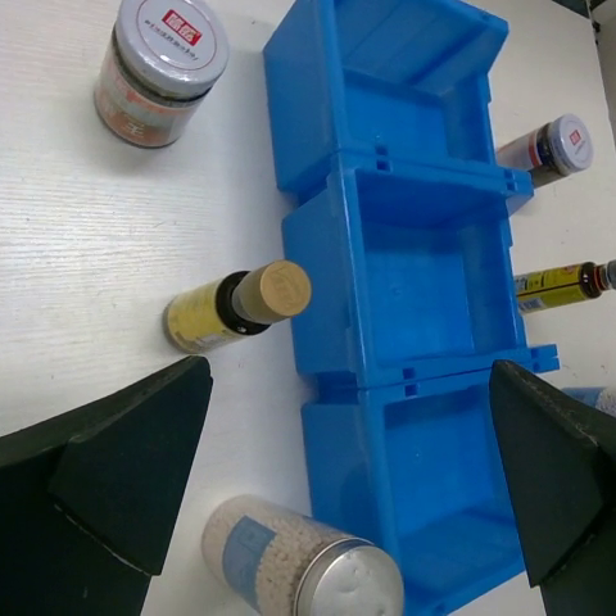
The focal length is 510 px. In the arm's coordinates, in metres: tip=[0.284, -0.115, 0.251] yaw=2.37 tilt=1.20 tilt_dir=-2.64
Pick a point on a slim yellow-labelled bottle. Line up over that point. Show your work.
Slim yellow-labelled bottle: at (236, 307)
Spot straight below the gripper: (146, 399)
Offset right in the picture ≈ 0.013 m
Offset up in the picture ≈ 0.043 m
Picture right, in the arm's axes = (cos(yaw), sin(yaw)) = (cos(2.37), sin(2.37)) = (-0.717, 0.697)
Picture up, in the arm's axes = (-sin(yaw), cos(yaw)) = (-0.697, -0.717)
Move = offset right × picture right + offset up × picture up = 0.013 × (-0.717, 0.697) + 0.043 × (-0.697, -0.717) = (-0.039, -0.022) m
Goal = tip + move = (0.284, -0.115) + (-0.039, -0.022) = (0.245, -0.137) m
Distance to move = √((-0.039)² + (-0.022)²) = 0.045 m
Lined up already (within 0.02 m)? 0.045 ≥ 0.02, so no
